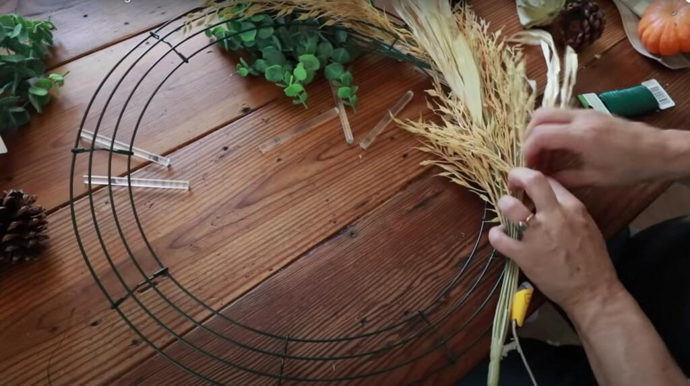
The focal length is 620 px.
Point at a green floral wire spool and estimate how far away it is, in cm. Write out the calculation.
Pixel: (630, 100)
Opposite edges: (581, 102), (672, 99)
Apparent span = sqrt((672 - 581)**2 + (102 - 99)**2) = 91 px
True span ~ 10.3 cm
Distance from the camera = focal length * true span / apparent span = 620 * 10.3 / 91 = 70.2 cm
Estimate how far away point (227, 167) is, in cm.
66.2
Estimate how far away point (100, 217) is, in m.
0.626
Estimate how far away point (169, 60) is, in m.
0.721
